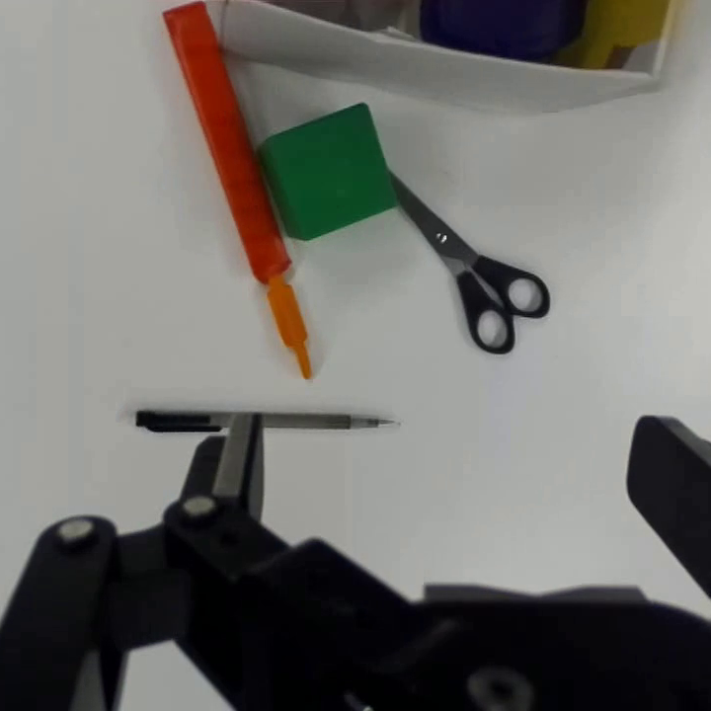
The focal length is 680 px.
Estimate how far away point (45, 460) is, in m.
0.37
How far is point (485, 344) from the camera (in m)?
0.40
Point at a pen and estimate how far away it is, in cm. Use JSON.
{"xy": [160, 421], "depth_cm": 37.1}
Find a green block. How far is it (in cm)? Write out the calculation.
Pixel: (323, 161)
Opposite edges: (309, 123), (347, 225)
Apparent size = √((347 − 309)² + (225 − 123)²) = 109 px
Actual size ≈ 5.0 cm
Distance from the camera = focal length × actual size / apparent size = 680 × 5.0 / 109 = 31.2 cm
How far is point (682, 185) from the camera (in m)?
0.40
